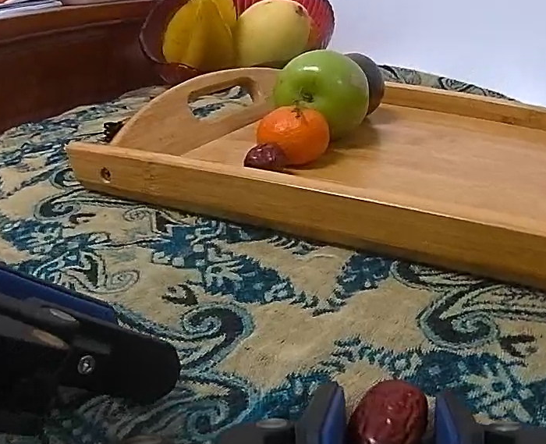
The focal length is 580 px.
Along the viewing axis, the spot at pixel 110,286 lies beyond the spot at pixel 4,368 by 134 mm.
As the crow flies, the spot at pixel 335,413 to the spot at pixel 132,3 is 638 mm.
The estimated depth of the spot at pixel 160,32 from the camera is 631 mm.
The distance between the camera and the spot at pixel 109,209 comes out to 302 mm.
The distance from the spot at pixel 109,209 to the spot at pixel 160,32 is 391 mm.
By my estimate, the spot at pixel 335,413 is 117 mm from the camera.
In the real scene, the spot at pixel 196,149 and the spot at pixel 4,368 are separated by 262 mm, point to point.
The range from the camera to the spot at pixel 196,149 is 353 mm.
